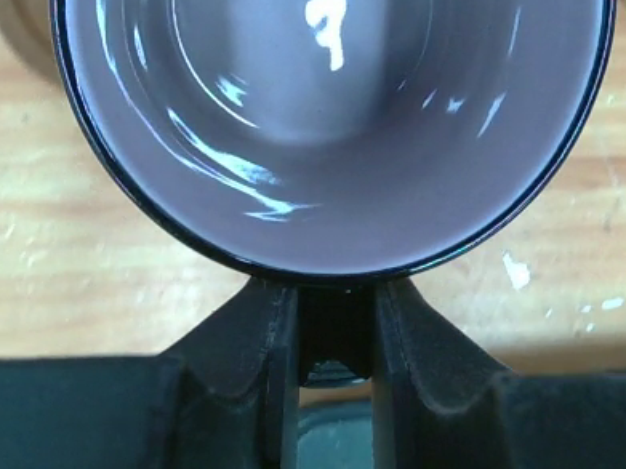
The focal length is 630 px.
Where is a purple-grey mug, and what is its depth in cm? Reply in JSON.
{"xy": [335, 2], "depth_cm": 12.8}
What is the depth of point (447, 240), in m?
0.105
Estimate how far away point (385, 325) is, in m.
0.097
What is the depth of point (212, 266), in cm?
24.2
